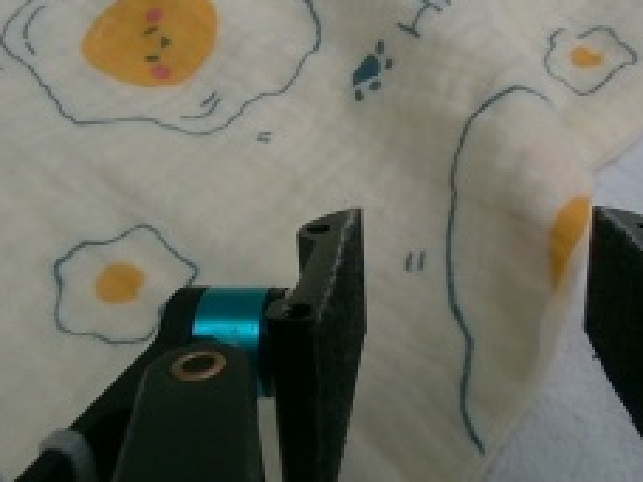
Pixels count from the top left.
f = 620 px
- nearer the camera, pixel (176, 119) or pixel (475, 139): Pixel (475, 139)
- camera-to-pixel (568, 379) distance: 0.116 m
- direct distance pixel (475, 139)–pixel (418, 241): 0.026 m
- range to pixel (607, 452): 0.112 m
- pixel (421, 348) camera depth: 0.119 m
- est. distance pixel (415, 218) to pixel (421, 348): 0.028 m
